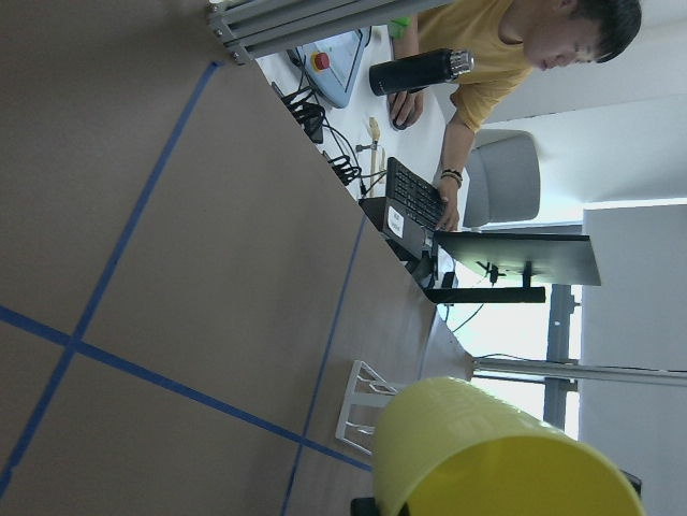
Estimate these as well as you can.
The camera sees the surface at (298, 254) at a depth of 72cm.
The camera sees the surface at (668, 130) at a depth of 219cm.
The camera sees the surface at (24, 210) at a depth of 40cm.
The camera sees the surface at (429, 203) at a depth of 143cm.
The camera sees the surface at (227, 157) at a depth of 59cm.
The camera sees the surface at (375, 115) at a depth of 117cm.
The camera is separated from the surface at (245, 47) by 59cm.
